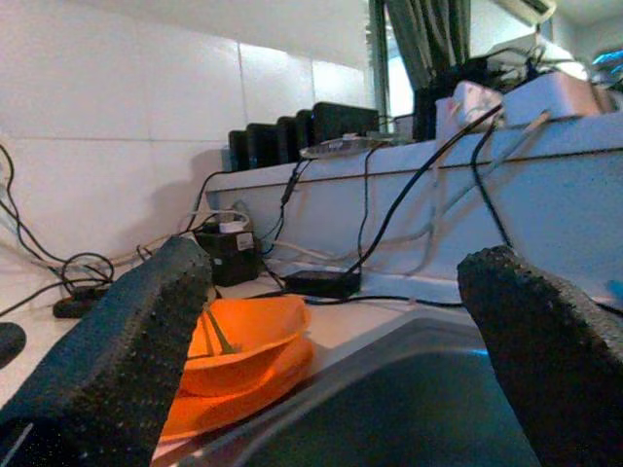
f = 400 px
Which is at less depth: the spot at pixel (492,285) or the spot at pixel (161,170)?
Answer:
The spot at pixel (492,285)
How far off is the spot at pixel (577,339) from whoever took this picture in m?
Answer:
0.064 metres
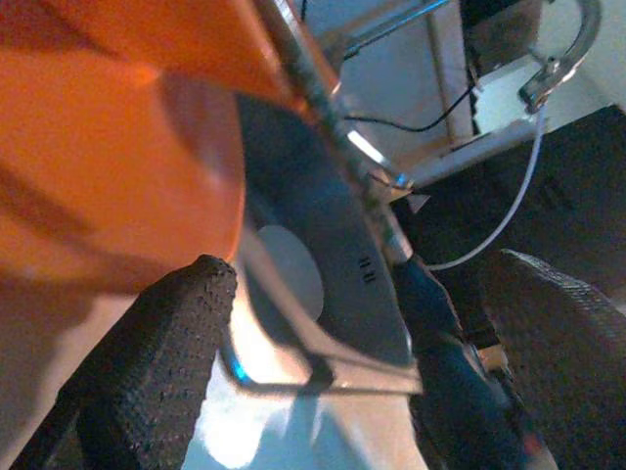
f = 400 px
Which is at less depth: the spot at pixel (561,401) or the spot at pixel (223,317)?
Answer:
The spot at pixel (561,401)
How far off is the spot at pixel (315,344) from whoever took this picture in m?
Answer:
0.244 metres
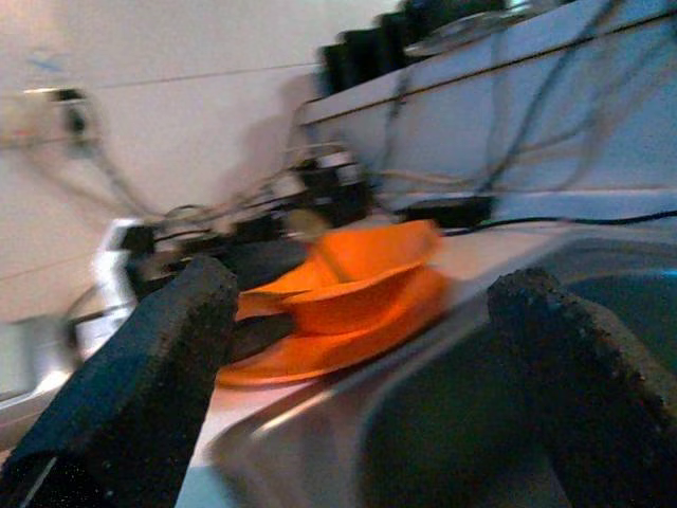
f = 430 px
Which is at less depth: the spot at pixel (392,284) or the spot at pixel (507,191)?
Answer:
The spot at pixel (392,284)
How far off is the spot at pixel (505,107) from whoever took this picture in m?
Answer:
0.506 metres
